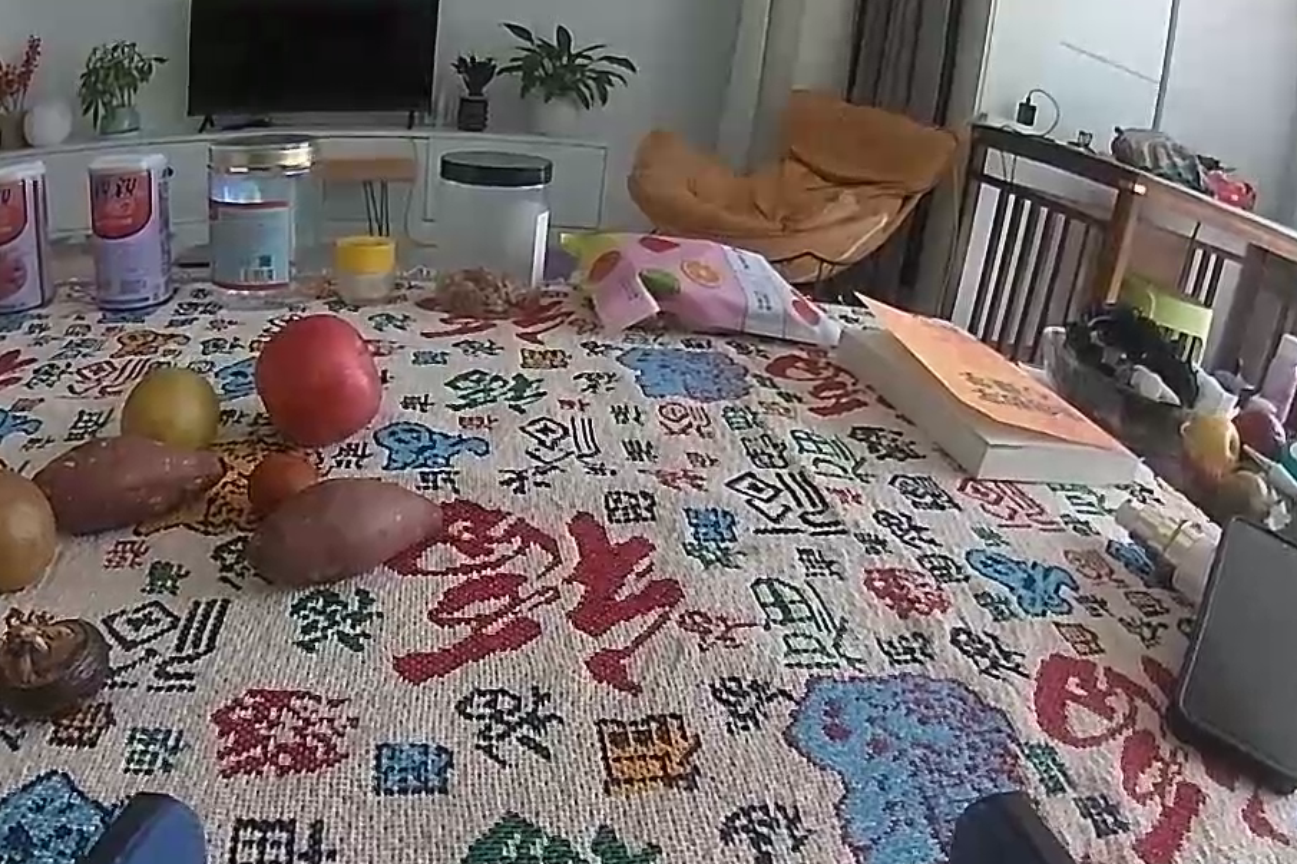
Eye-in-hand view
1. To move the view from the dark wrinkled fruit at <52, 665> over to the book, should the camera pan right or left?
right
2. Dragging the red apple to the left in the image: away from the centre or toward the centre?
away from the centre
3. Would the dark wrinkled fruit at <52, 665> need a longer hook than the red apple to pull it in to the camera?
no
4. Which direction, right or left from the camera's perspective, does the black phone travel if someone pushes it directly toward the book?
left
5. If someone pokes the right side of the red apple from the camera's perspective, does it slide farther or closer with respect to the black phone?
farther
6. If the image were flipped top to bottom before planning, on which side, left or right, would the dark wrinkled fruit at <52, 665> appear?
left
